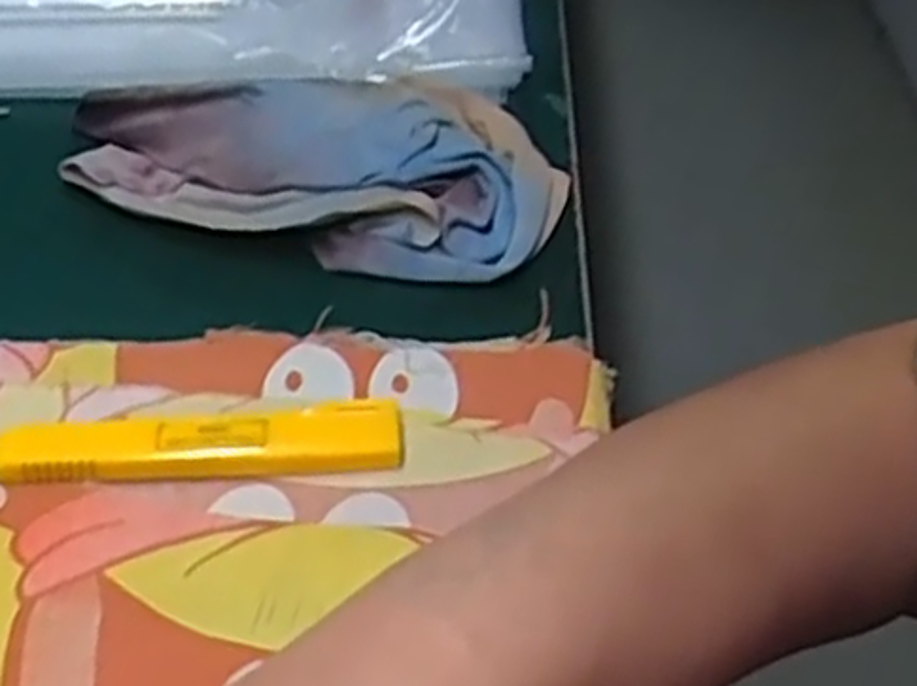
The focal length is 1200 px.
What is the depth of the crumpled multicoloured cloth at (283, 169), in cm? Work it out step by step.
Edge pixels: (62, 178), (570, 178)
Actual span ~ 18.6 cm
Span in pixels = 570 - 62 = 508 px
Distance = focal length * actual span / span in pixels = 1200 * 18.6 / 508 = 43.9 cm
